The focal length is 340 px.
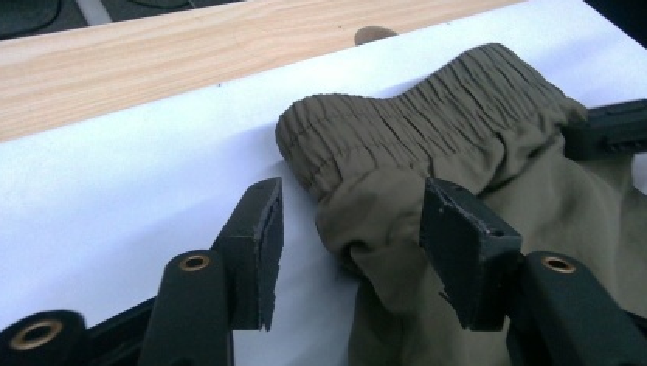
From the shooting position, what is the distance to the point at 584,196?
17.6cm

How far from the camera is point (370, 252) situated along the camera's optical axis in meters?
0.128

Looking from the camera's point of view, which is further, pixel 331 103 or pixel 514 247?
pixel 331 103

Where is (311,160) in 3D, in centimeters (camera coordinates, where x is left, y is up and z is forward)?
(0.6, 1.0, 15.5)

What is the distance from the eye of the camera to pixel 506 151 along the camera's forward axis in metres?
0.179

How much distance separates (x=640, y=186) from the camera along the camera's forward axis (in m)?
0.224

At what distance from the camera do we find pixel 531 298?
6.3 centimetres

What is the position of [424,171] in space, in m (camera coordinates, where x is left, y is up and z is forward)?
(-0.050, 0.006, 0.166)

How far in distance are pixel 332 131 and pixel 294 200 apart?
0.039m

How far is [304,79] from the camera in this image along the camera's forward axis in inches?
8.29

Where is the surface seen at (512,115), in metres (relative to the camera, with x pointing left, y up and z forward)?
(-0.107, 0.038, 0.188)

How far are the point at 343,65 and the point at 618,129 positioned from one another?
0.160 m

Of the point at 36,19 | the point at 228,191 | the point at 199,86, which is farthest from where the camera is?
the point at 36,19

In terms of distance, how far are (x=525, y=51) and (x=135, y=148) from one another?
0.302 metres

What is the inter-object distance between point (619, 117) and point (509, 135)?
0.062 meters

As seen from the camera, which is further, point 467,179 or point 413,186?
point 467,179

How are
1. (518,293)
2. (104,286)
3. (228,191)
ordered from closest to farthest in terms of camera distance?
(518,293) < (104,286) < (228,191)

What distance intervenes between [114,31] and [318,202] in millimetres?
193

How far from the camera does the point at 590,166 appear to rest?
19.4 centimetres

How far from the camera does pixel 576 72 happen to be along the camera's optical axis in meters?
0.282

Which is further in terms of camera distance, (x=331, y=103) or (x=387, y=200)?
(x=331, y=103)

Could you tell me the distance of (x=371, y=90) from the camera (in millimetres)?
219

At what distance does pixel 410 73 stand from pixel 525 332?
0.202 m
